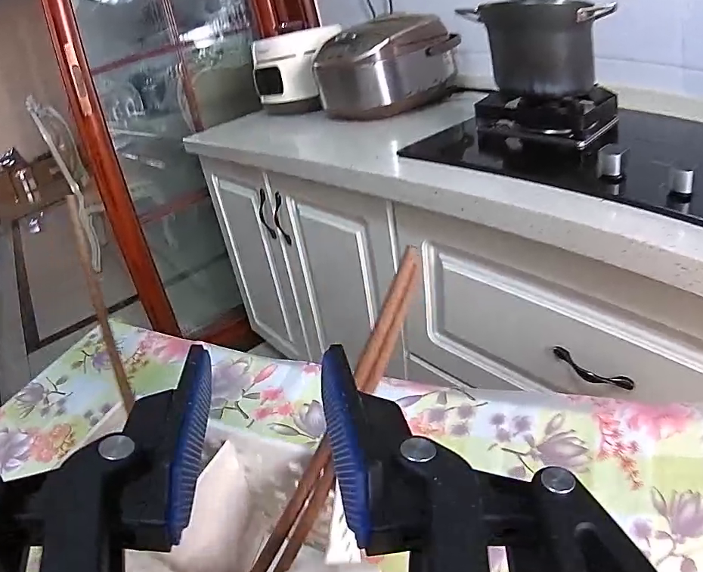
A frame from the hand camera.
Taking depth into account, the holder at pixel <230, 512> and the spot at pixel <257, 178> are 89.8 cm apart.
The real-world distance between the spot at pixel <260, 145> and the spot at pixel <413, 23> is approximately 44.5 cm.
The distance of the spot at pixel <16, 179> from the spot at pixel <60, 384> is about 546.2 cm.
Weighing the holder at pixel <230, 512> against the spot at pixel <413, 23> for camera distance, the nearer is the holder at pixel <230, 512>.
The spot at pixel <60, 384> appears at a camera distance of 49.8 cm.
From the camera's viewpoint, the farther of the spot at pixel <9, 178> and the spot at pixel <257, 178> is the spot at pixel <9, 178>.
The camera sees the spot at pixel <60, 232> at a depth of 327.9 cm.
